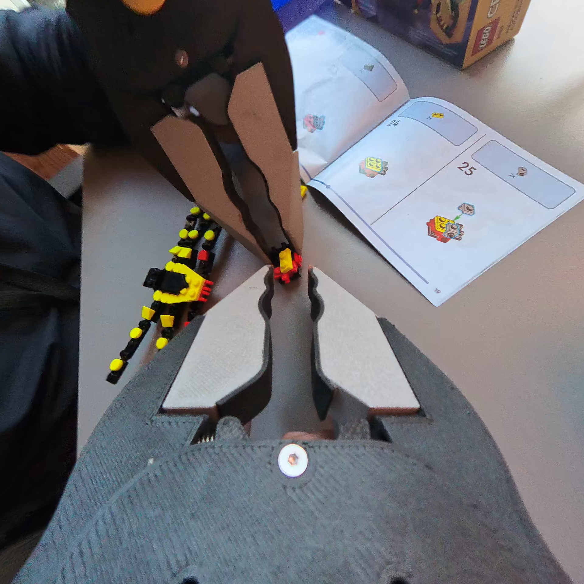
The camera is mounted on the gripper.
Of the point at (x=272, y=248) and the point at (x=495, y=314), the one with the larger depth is the point at (x=272, y=248).
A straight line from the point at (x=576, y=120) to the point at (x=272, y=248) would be 19.9 centimeters long.
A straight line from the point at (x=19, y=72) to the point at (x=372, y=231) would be 39.1 centimeters long.
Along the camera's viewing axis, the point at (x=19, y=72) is 25.1 centimeters out.
